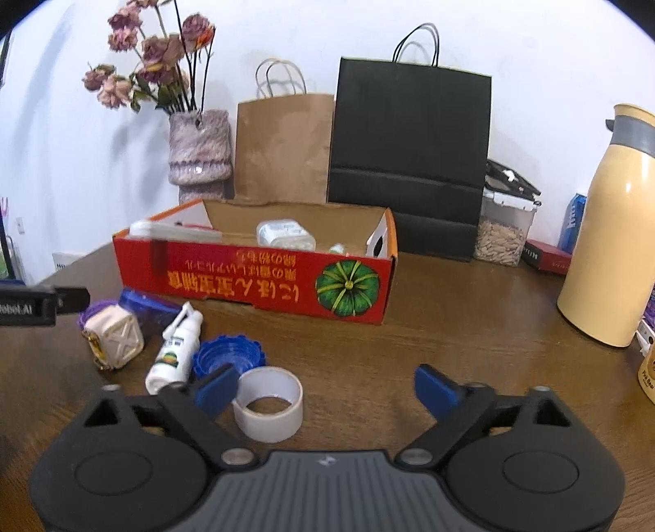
From the camera, how far is pixel [379, 206]? Round it. Tell me briefly.
Answer: Pixel [379, 206] lies at roughly 47 centimeters from the camera.
How far into the scene is pixel [422, 392], counting from the camera? Round it. Tell me briefly.
Answer: Pixel [422, 392] has a depth from the camera of 12 centimeters.
What's the as-the-crow-flies distance from pixel [155, 383] to pixel [132, 101]? Round it. Tell me briefly.
Answer: Pixel [132, 101] lies at a distance from pixel [155, 383] of about 55 centimeters.
What is the distance between the camera and pixel [567, 134]? Round it. Tell me briefly.
Answer: Measured from the camera, pixel [567, 134] is 41 centimeters away.
Is pixel [132, 101] nearer the camera than pixel [146, 263], or is it the reverse? Tell me briefly.
Answer: Looking at pixel [132, 101] and pixel [146, 263], what sits nearer the lens is pixel [146, 263].
How much distance lies between pixel [567, 134] and pixel [146, 263], point to point? Round it. Tell me briefly.
Answer: Pixel [567, 134] and pixel [146, 263] are 76 centimeters apart.
Given pixel [512, 185] and pixel [155, 383], return the one farther from the camera. Tell me briefly.
Answer: Of pixel [512, 185] and pixel [155, 383], the one with the larger depth is pixel [512, 185].
